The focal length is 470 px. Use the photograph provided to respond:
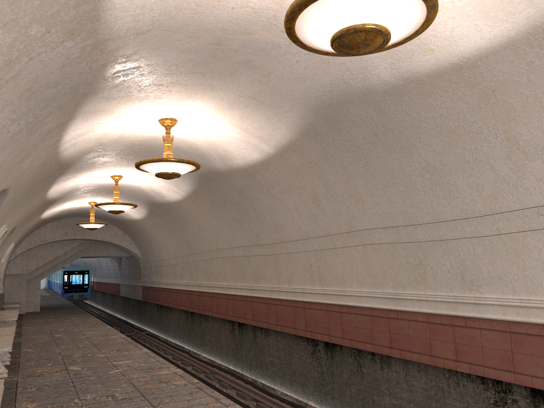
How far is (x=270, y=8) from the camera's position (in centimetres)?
434

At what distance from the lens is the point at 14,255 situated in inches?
741

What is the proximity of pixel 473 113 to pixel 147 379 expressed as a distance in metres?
5.86

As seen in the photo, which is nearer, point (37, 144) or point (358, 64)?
point (358, 64)

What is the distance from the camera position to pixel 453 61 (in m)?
4.50

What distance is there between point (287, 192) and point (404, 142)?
3.13m

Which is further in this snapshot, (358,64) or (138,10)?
(358,64)

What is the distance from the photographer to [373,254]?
7.23 m

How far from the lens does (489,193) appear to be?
5.23 m

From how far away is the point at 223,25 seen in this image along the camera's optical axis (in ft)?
15.0

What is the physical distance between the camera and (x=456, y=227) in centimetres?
576

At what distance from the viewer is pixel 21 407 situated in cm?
592

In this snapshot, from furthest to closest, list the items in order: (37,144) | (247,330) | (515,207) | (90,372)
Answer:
(247,330)
(90,372)
(37,144)
(515,207)

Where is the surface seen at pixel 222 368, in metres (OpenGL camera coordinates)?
(-1.30, -4.31, -12.36)

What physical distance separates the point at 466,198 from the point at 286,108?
8.50ft

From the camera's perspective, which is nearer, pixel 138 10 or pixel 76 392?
pixel 138 10

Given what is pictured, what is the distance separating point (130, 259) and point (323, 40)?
2304cm

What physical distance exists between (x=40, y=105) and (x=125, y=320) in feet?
75.1

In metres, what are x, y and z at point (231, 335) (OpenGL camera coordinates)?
(-1.08, -3.50, -12.52)

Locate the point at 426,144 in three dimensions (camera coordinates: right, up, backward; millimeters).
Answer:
(1816, 697, -5544)

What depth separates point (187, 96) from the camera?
6.48 metres

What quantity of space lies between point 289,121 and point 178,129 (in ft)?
7.27

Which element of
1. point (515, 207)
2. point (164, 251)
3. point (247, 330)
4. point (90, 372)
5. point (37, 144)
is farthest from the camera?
point (164, 251)
